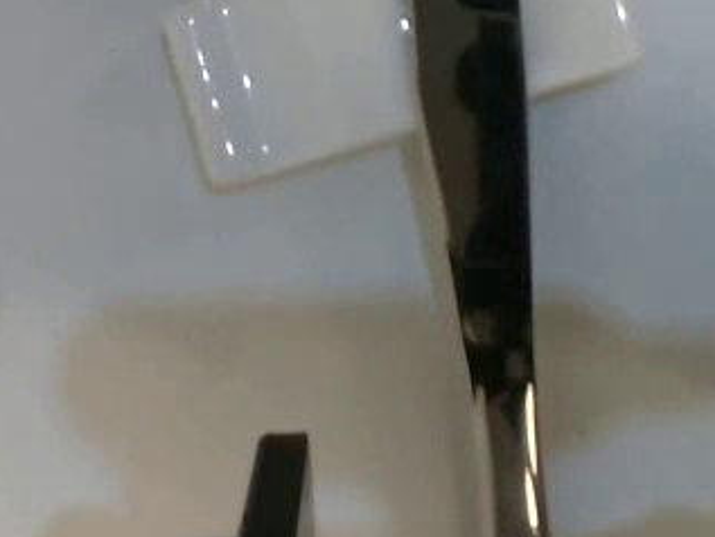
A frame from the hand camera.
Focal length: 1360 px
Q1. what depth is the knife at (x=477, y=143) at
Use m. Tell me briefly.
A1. Close to 0.216 m.

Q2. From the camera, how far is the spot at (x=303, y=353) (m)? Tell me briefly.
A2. Depth: 0.237 m.

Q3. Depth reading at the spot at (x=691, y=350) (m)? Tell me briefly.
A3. Maybe 0.228 m.

